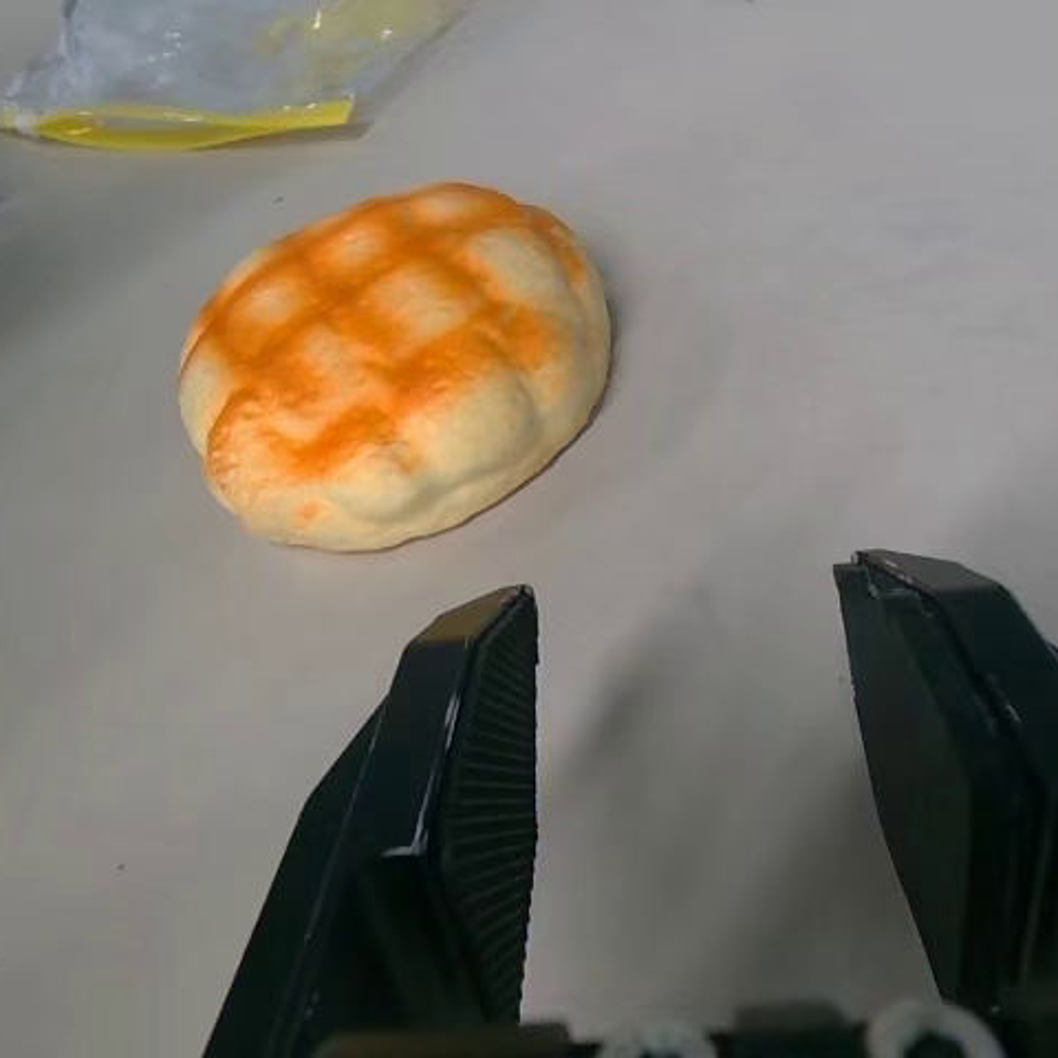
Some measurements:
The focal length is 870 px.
- camera to the bun at (393, 364) distance pls
Use a full sentence.
- In this image, the depth of the bun at (393, 364) is roughly 6.4 in.
